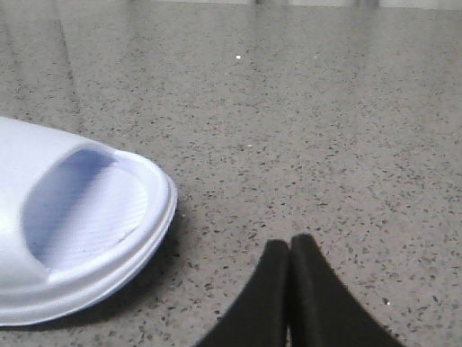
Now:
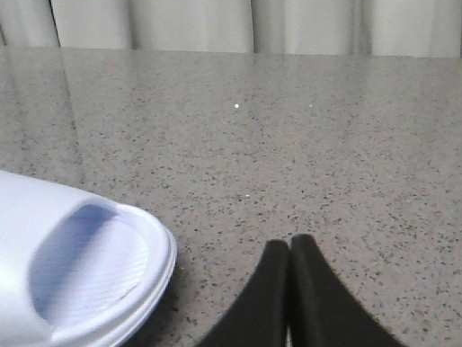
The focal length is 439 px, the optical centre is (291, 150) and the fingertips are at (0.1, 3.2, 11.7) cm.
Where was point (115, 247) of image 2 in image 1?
[113, 193]
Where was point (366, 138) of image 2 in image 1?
[372, 90]
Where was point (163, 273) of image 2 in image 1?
[162, 218]
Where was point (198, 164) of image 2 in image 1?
[198, 114]
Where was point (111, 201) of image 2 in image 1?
[108, 147]
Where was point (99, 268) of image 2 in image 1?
[98, 213]
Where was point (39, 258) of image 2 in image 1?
[35, 203]
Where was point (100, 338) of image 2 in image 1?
[98, 281]
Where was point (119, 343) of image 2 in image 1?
[119, 286]
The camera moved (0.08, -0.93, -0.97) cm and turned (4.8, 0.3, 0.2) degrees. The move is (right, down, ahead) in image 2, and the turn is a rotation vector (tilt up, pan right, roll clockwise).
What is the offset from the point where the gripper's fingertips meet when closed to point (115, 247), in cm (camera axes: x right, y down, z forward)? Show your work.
In image 1: (113, 193)
Lens distortion: small
Without the rotation = (113, 193) rotated by (-4.8, -0.3, -0.2) degrees = (108, 231)
Parallax in y = 231 - 247 = -16 px
Pixels from centre = 231 - 150 = 81 px
Depth = (focal length * move down - pixels from centre * move ahead) / parallax = (439 * (-0.93) - 81 * (-0.97)) / (-16) = (-408.27 - (-78.57)) / (-16) = -329.7 / (-16) = 20.6 cm
Right of the camera = (x - centre x) * depth / focal length = (115 - 291) * 20.6 / 439 = -8.3 cm
Down from the camera = (y - centre y) * depth / focal length = (247 - 150) * 20.6 / 439 = 4.6 cm
From the fingertips = (right, down, depth) - fingertips = (-8.3, 4.6, 20.6) - (0.1, 3.2, 11.7) = (-8.4, 1.4, 8.9) cm
If I closed now, would that point be between the fingertips? no
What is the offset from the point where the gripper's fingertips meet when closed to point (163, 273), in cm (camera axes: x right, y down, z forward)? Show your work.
In image 1: (162, 218)
Lens distortion: small
Without the rotation = (162, 218) rotated by (-4.8, -0.3, -0.2) degrees = (158, 257)
Parallax in y = 257 - 273 = -16 px
Pixels from centre = 257 - 150 = 107 px
Depth = (focal length * move down - pixels from centre * move ahead) / parallax = (439 * (-0.93) - 107 * (-0.97)) / (-16) = (-408.27 - (-103.79)) / (-16) = -304.48 / (-16) = 19.0 cm
Right of the camera = (x - centre x) * depth / focal length = (163 - 291) * 19.0 / 439 = -5.5 cm
Down from the camera = (y - centre y) * depth / focal length = (273 - 150) * 19.0 / 439 = 5.3 cm
From the fingertips = (right, down, depth) - fingertips = (-5.5, 5.3, 19.0) - (0.1, 3.2, 11.7) = (-5.6, 2.1, 7.3) cm
If I closed now, would that point be between the fingertips? no
